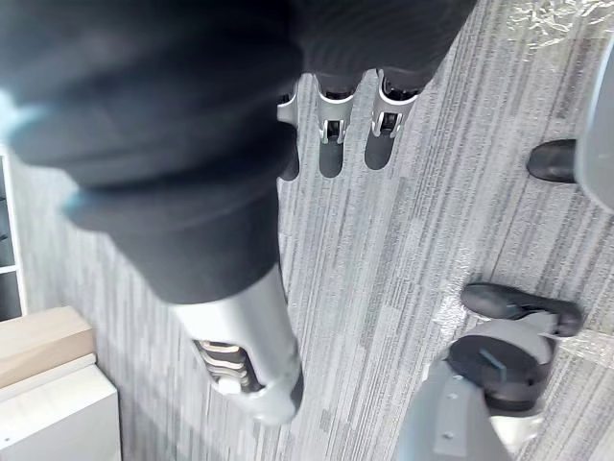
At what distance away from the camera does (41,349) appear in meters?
1.673

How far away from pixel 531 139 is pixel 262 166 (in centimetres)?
63.9

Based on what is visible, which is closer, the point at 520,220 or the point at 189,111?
the point at 189,111

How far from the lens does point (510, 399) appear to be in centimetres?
26.2

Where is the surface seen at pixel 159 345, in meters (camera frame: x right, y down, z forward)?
(-0.644, 0.490, 1.381)

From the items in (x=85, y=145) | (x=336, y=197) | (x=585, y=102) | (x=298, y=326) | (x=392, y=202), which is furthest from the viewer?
(x=298, y=326)

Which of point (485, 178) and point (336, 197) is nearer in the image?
point (485, 178)

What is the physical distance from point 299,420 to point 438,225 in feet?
2.394

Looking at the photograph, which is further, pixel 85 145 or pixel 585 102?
pixel 585 102

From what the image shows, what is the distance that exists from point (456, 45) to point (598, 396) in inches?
26.98

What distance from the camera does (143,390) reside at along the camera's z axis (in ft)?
5.106

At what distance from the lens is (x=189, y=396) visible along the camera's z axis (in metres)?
1.292

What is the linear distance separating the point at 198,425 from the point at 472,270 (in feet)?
4.228

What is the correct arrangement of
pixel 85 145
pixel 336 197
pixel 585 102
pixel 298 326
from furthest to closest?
pixel 298 326 → pixel 336 197 → pixel 585 102 → pixel 85 145

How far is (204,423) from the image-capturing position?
1250mm

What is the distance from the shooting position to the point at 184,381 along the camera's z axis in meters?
1.298

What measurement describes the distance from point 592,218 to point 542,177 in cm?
10.1

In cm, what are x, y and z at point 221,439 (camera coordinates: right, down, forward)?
(-30.7, 80.8, 119.3)

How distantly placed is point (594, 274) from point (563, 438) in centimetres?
33.0

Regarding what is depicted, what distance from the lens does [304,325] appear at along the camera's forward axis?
2.803 ft

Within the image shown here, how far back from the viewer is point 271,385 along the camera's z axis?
61mm

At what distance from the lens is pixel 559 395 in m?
0.541

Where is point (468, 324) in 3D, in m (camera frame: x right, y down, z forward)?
(0.357, 0.172, 0.606)
